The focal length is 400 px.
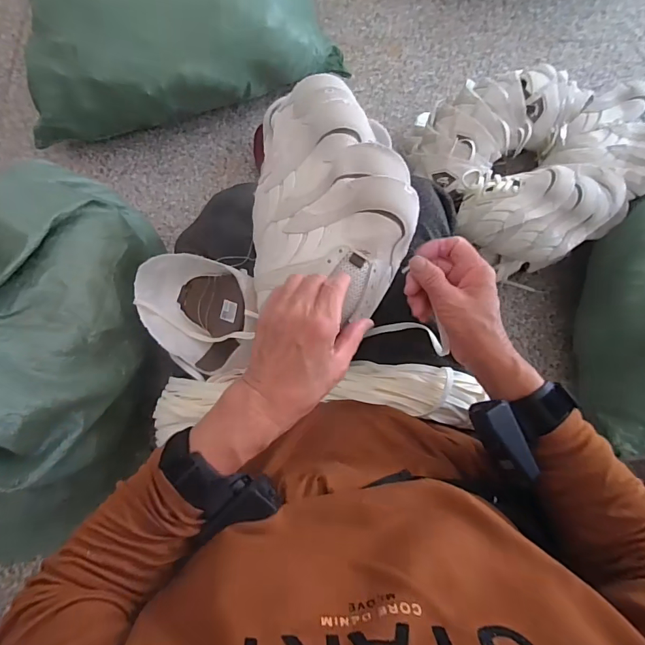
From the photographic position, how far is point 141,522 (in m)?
0.301

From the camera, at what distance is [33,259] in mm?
519

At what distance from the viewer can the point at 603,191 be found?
0.710 meters

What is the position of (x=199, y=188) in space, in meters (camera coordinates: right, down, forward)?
(-0.317, -0.343, 0.985)

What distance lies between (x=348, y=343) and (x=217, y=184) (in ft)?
2.604

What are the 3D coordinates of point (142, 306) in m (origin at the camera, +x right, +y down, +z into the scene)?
(-0.260, -0.025, 0.556)

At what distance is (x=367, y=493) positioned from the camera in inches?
13.54

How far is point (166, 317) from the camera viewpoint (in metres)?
0.550

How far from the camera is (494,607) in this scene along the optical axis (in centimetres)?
26.4

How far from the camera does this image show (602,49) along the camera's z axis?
1081mm

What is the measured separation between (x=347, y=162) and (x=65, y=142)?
3.214 ft

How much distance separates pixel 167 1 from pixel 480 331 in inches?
33.19

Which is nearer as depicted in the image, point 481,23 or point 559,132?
point 559,132

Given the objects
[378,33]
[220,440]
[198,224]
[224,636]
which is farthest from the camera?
[378,33]

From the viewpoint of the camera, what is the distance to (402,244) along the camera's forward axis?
0.448 m

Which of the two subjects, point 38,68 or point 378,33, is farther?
point 378,33

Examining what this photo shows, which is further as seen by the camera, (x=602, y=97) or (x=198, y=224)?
(x=602, y=97)

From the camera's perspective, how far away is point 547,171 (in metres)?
0.719

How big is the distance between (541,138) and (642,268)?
0.297 m

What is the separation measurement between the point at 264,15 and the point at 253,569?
0.953m

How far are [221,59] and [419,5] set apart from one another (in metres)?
0.650

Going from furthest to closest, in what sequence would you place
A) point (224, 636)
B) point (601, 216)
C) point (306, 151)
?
1. point (601, 216)
2. point (306, 151)
3. point (224, 636)

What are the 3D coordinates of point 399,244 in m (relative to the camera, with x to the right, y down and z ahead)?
(0.081, -0.087, 0.445)
